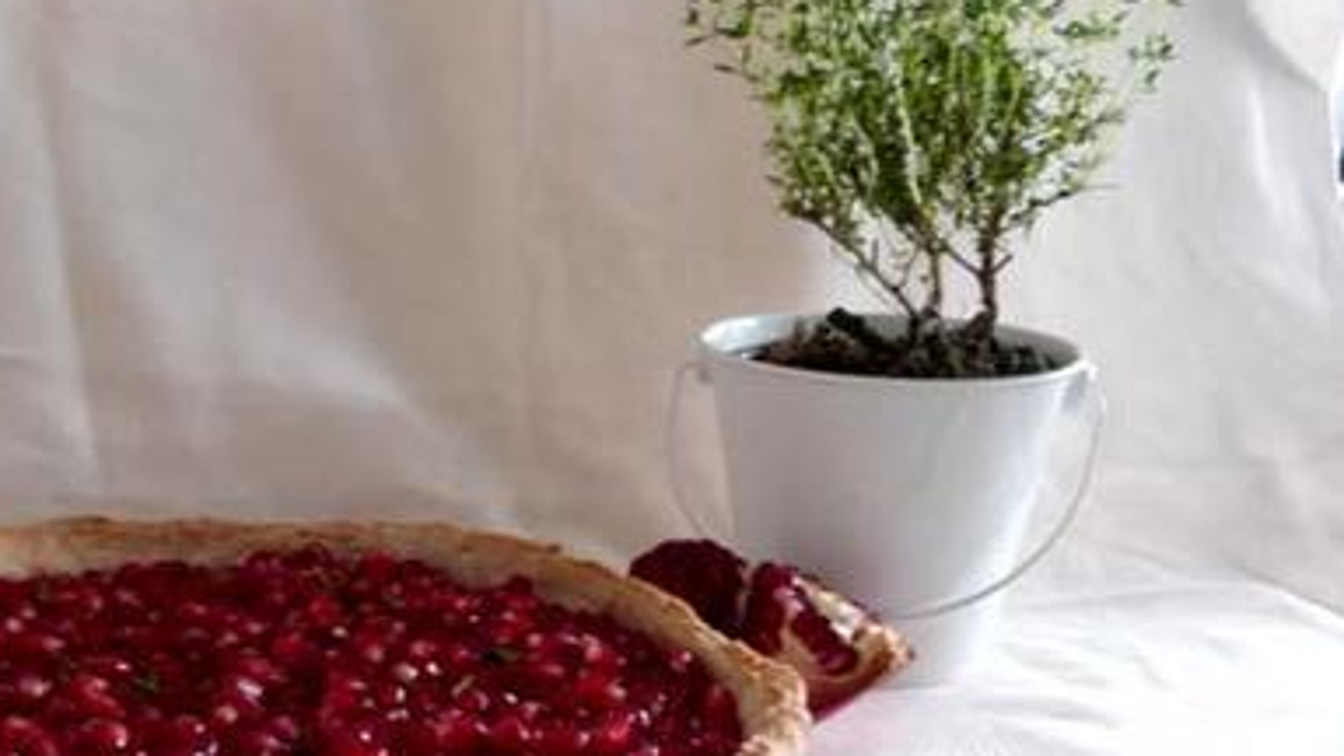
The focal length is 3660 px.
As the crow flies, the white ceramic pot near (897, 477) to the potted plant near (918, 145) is 9.3 centimetres.
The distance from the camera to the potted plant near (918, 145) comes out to 102.7 centimetres.
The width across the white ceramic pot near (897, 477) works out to 11.6 centimetres.
